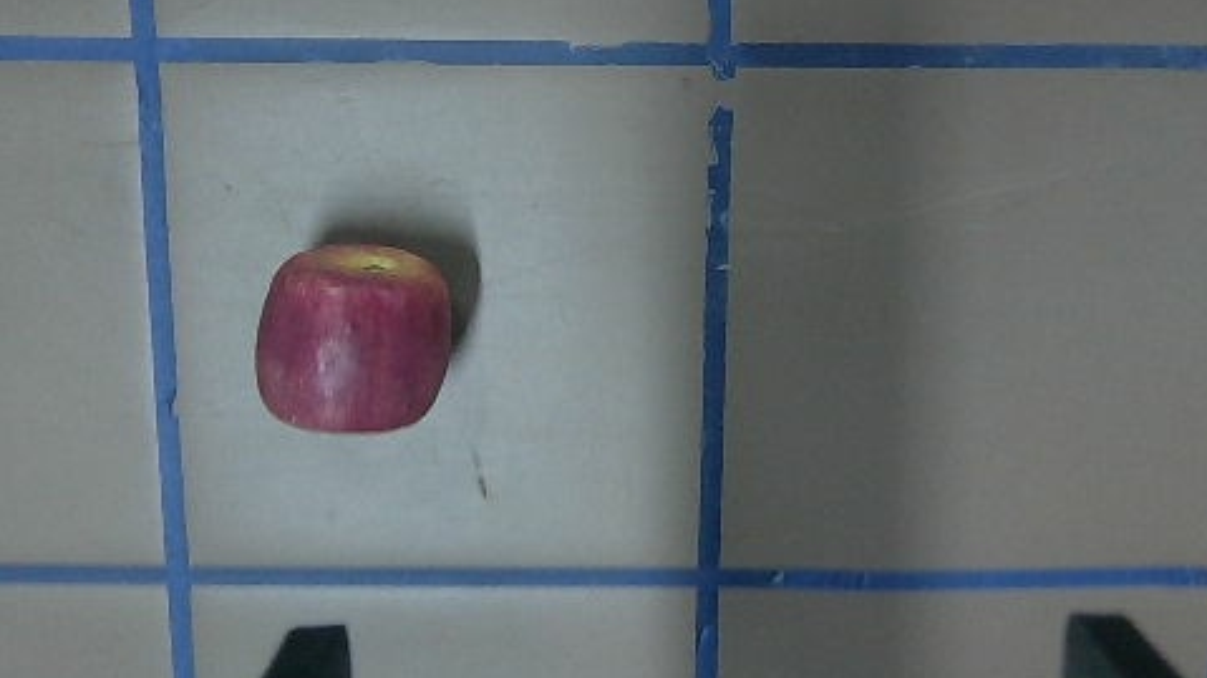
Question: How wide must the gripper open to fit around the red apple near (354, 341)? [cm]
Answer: 7.3 centimetres

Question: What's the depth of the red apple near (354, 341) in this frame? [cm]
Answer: 44.3 centimetres

